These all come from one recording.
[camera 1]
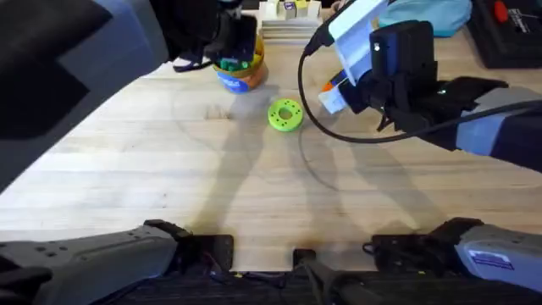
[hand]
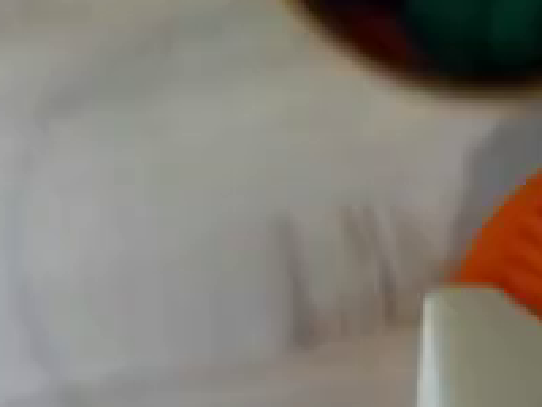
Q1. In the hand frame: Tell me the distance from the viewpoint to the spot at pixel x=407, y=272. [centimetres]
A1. 34.9 cm

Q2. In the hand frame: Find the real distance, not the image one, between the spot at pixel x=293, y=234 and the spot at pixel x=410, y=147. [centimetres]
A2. 5.2 cm

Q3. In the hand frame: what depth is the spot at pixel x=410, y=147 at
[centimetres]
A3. 34.4 cm

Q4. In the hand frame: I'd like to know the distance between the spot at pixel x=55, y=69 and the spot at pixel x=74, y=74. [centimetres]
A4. 0.7 cm

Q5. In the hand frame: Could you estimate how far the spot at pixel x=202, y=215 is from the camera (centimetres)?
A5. 36.2 cm

